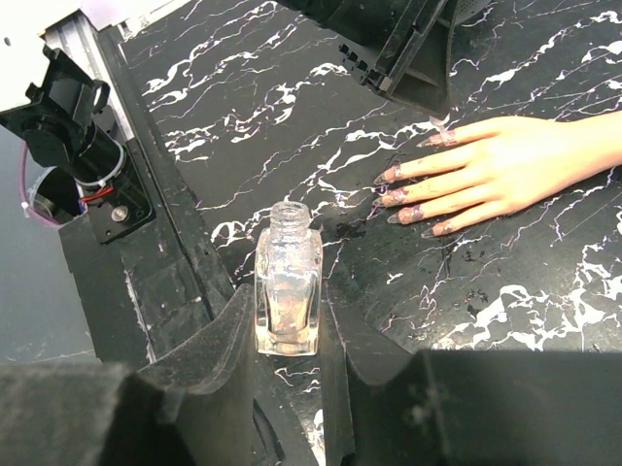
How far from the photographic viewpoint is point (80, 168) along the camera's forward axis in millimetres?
443

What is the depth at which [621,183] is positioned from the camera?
371mm

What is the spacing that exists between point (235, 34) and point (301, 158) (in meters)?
0.23

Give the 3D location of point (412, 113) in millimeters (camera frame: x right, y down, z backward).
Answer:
(105, -125, -445)

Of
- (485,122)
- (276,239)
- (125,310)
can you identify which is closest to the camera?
(276,239)

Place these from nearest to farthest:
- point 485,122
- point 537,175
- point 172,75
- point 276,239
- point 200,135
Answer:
1. point 276,239
2. point 537,175
3. point 485,122
4. point 200,135
5. point 172,75

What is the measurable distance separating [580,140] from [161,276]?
1.317 ft

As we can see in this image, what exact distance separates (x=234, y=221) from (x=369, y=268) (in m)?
0.15

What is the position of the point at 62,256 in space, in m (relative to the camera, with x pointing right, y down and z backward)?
(-0.280, 0.027, -0.461)

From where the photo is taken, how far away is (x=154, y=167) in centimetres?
49.3

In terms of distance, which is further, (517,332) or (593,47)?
(593,47)

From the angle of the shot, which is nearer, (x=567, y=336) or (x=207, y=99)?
(x=567, y=336)

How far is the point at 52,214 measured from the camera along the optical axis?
1.615 ft

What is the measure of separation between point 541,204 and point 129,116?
481mm

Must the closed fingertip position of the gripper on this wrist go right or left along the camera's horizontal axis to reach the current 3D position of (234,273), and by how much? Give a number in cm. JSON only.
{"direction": "left", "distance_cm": 6.2}

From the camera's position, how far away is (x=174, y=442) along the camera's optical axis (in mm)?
50

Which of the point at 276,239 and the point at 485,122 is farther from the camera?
the point at 485,122

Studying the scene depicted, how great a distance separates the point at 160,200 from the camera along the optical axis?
46.9 centimetres

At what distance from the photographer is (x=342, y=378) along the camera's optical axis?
0.08m

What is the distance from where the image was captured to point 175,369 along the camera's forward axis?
0.246 ft

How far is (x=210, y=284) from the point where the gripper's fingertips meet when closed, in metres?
0.28

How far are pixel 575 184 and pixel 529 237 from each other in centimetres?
6.7

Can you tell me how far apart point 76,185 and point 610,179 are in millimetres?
566

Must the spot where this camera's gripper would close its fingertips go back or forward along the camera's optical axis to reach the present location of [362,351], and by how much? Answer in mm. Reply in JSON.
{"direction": "back", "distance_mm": 66}

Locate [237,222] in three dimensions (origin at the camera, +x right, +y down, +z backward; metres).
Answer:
(-0.076, -0.010, -0.433)

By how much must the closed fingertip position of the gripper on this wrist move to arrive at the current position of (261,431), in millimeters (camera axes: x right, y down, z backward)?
(-29, 148, -202)

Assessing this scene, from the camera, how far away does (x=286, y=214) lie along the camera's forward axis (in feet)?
0.42
